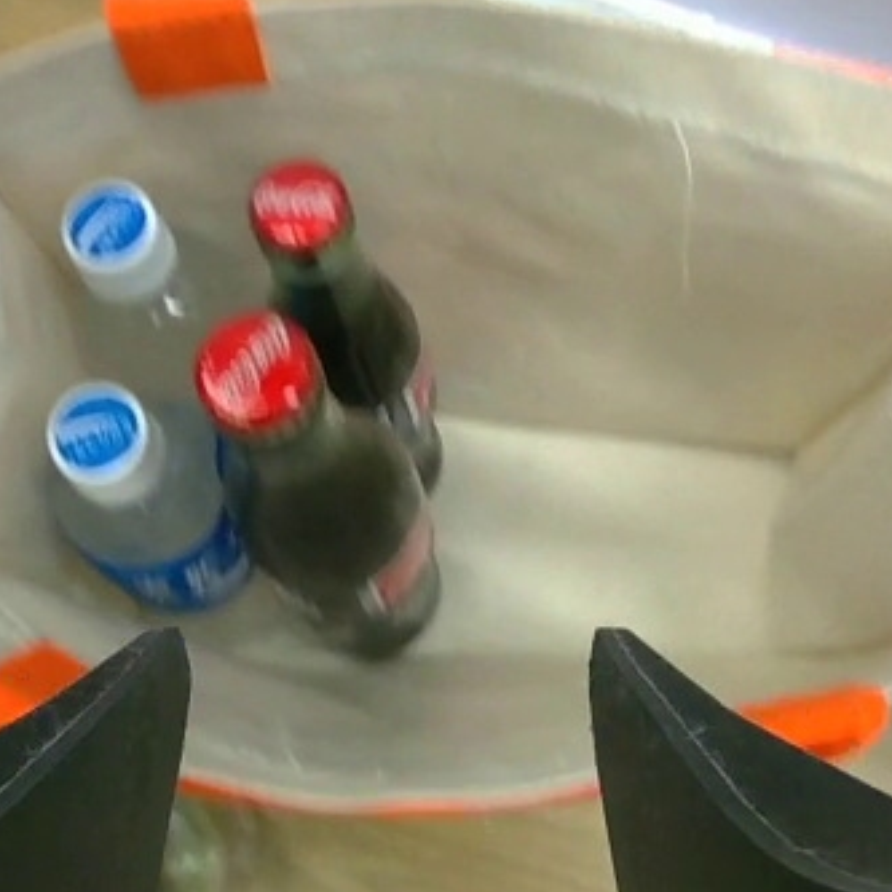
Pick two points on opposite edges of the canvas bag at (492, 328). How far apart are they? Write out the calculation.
Real size ≈ 21.0 cm
Edges: (469, 806), (508, 3)
Size in pixels = √((508 - 469)² + (806 - 3)²) = 804 px
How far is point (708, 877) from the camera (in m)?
0.09
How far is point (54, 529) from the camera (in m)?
0.34
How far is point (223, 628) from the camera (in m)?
0.44
